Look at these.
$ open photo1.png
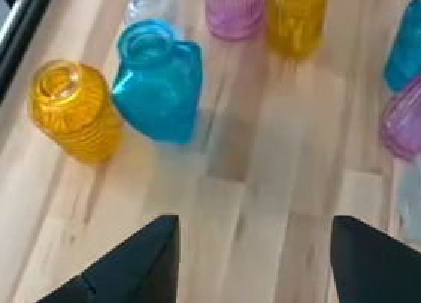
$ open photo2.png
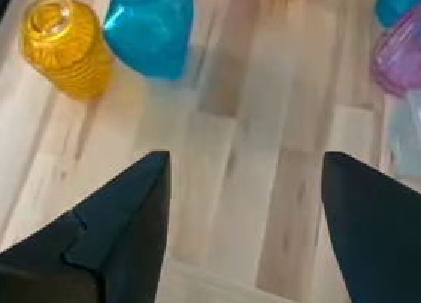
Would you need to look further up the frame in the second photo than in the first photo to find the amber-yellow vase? yes
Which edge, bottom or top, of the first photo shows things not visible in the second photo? top
